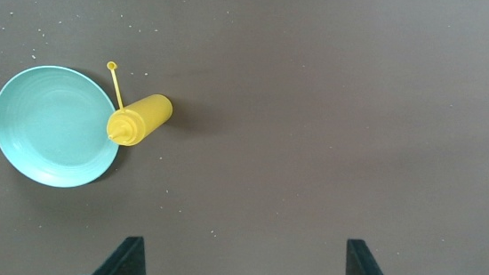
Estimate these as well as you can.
What is the remaining forward travel for the fingers to reach the yellow plastic squeeze bottle?
a: 14.9 cm b: 26.9 cm
b

is the yellow plastic squeeze bottle left of the jaws
a: Yes b: No
a

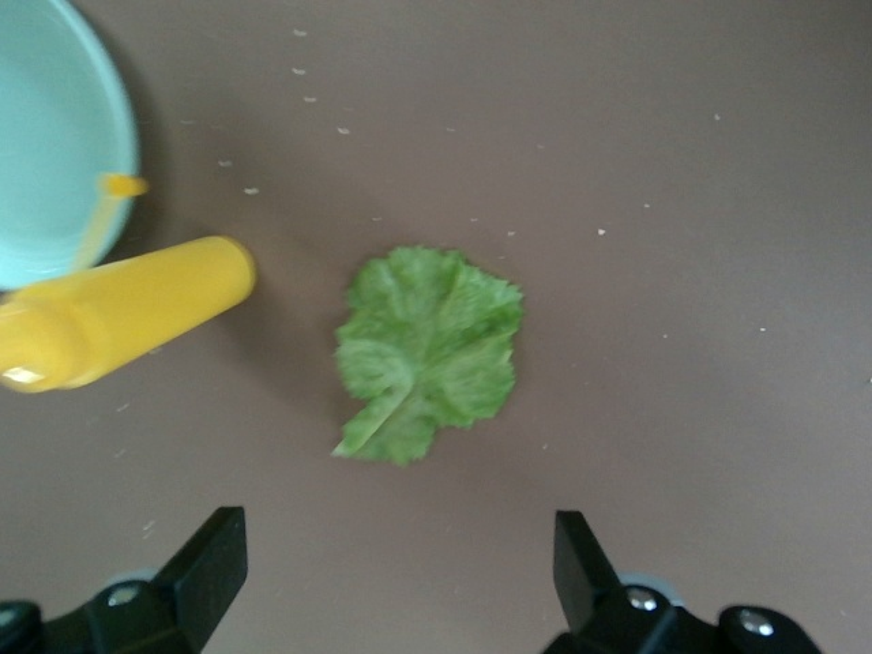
What is the remaining forward travel for the fingers to reach the yellow plastic squeeze bottle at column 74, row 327?
a: 15.0 cm b: 5.6 cm c: 24.6 cm d: 9.1 cm
b

is the yellow plastic squeeze bottle left of the jaws
a: Yes b: No
a

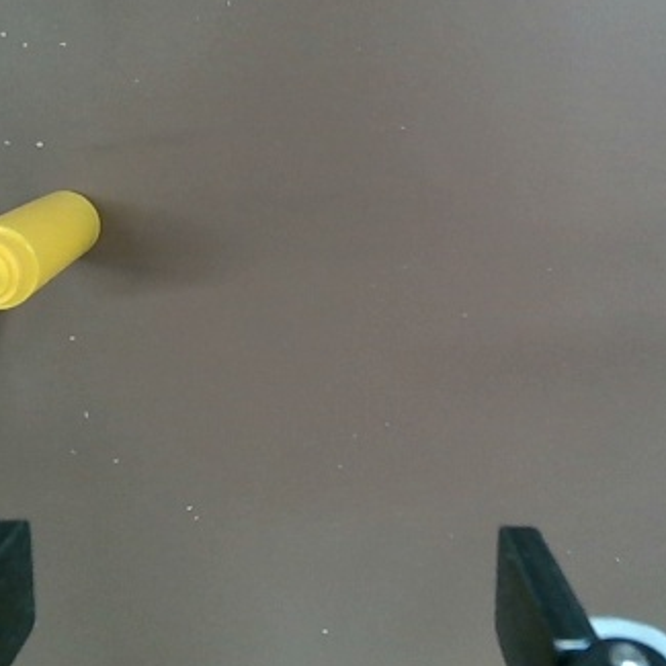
What is the remaining forward travel for the fingers to reach the yellow plastic squeeze bottle?
a: 12.3 cm b: 5.8 cm c: 26.1 cm
c

is the yellow plastic squeeze bottle left of the jaws
a: Yes b: No
a

